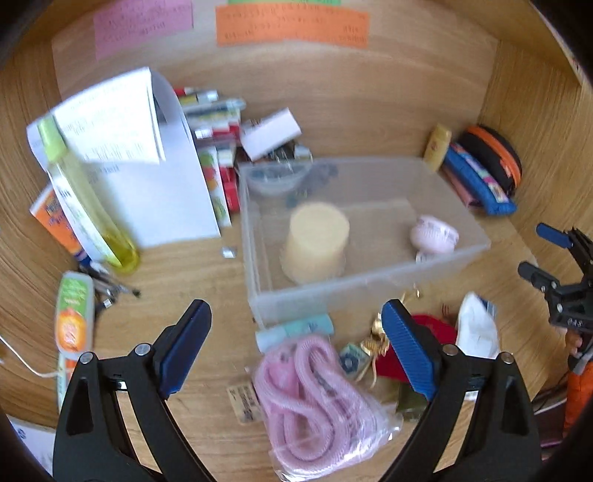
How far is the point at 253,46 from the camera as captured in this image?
0.699 feet

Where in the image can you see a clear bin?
[371, 282]

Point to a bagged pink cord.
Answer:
(308, 393)

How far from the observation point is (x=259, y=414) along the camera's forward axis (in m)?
0.148

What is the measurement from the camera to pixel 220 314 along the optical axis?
0.215 m

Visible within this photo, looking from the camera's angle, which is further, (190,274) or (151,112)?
(190,274)

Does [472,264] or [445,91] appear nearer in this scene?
[472,264]

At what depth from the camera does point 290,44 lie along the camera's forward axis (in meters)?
0.220

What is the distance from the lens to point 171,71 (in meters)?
0.205

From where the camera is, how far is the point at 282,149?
288mm

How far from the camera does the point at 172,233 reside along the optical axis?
0.853ft

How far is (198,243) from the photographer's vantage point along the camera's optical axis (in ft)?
0.889

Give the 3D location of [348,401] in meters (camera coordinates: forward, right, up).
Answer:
(0.117, 0.034, -0.104)

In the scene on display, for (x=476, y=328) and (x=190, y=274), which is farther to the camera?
(x=190, y=274)

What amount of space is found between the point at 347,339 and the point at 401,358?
13.0cm

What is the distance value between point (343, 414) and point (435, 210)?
0.907ft

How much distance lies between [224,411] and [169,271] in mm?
170

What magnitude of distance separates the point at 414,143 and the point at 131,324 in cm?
54.9

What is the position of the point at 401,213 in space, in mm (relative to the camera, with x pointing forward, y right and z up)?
(314, 158, 40)

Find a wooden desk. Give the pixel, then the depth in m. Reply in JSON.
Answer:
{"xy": [371, 122], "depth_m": 0.340}
